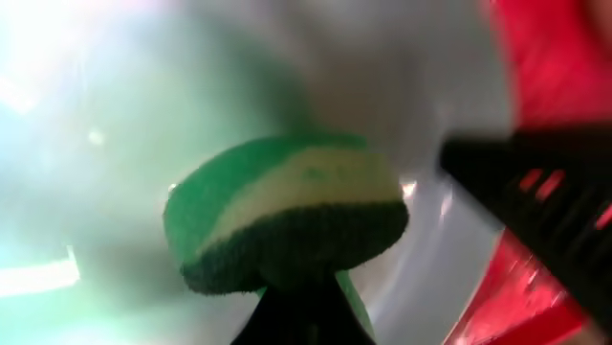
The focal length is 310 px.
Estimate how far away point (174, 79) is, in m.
0.068
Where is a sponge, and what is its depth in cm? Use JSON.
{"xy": [288, 216], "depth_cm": 7.1}
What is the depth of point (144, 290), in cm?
8.4
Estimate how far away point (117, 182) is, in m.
0.071
